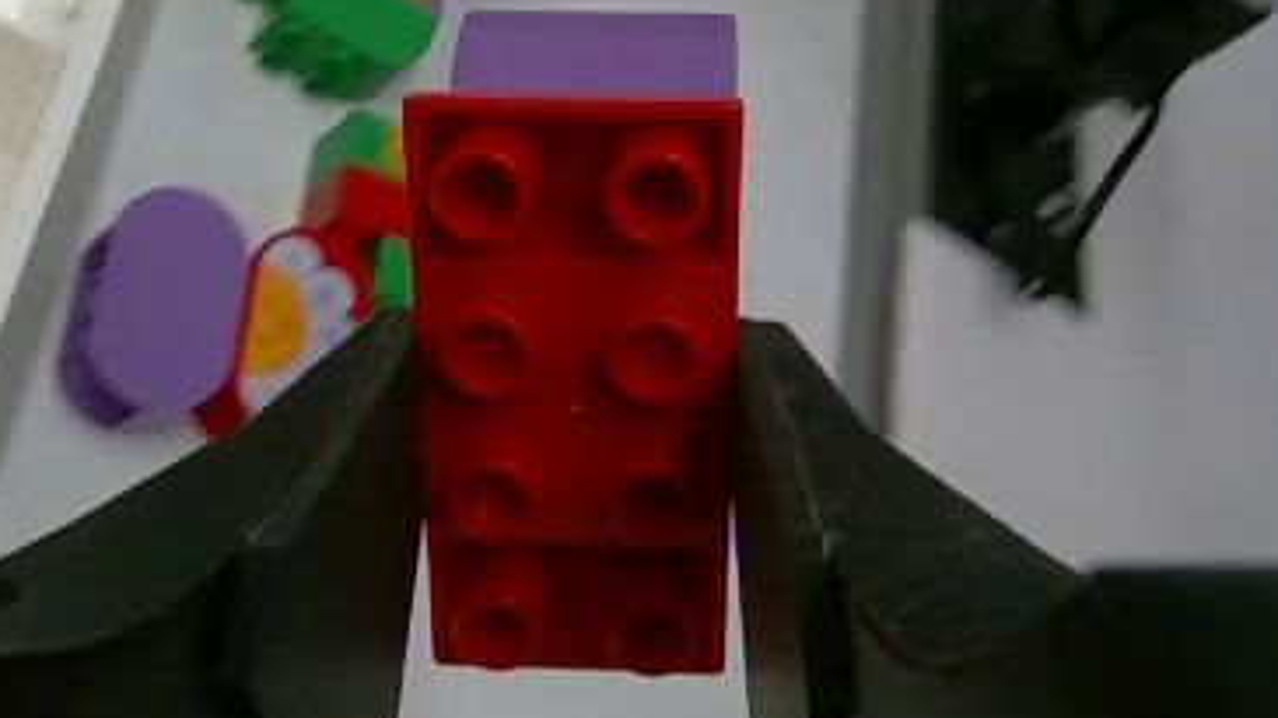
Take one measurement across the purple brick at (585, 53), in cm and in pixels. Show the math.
Actual size ≈ 3.0 cm
Edges: (457, 50), (733, 57)
Apparent size = √((733 − 457)² + (57 − 50)²) = 276 px
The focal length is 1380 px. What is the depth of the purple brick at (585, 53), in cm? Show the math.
Depth = focal length × actual size / apparent size = 1380 × 3.0 / 276 = 15.0 cm
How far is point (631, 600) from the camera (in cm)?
14.5
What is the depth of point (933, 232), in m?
0.614
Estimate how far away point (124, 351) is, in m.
0.355
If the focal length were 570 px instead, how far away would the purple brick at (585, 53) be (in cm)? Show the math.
Depth = focal length × actual size / apparent size = 570 × 3.0 / 276 = 6.2 cm
